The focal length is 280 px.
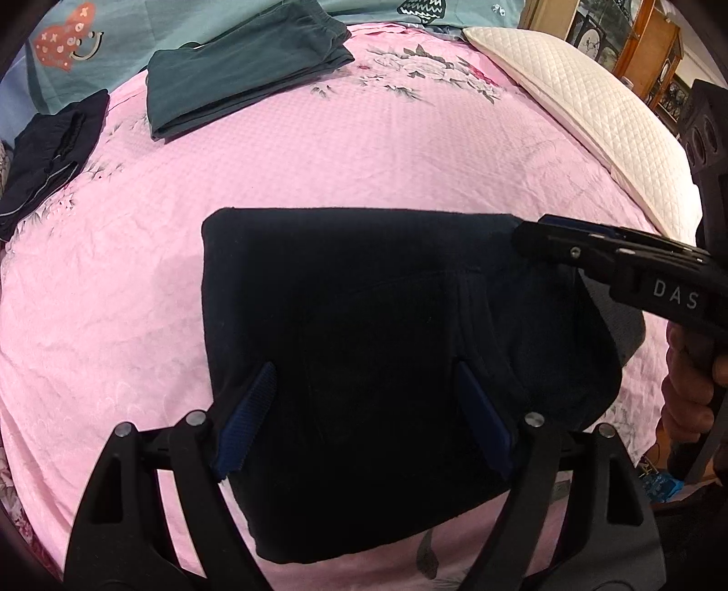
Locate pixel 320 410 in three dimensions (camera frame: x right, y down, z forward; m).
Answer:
(-0.018, 0.050, 0.107)

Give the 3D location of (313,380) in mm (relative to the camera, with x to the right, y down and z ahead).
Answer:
(-21, 38, 112)

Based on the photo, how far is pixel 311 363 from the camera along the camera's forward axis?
0.114 metres

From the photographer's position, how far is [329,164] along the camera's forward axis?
8.85 inches

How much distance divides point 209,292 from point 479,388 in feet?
0.413

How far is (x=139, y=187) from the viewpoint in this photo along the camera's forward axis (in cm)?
19.8

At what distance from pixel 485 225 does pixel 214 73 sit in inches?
12.96

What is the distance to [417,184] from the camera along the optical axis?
22.4 centimetres

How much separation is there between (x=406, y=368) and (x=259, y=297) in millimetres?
72

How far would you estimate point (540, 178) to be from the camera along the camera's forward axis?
0.253 m

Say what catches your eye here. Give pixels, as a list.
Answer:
- folded black garment (49,150)
- quilted white pillow (605,113)

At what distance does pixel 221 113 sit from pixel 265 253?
0.244 meters

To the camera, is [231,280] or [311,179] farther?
[311,179]

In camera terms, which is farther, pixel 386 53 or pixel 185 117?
pixel 386 53

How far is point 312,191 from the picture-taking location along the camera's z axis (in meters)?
0.211

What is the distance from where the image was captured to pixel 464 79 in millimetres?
349

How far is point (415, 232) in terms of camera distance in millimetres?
138

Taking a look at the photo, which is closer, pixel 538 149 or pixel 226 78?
pixel 226 78
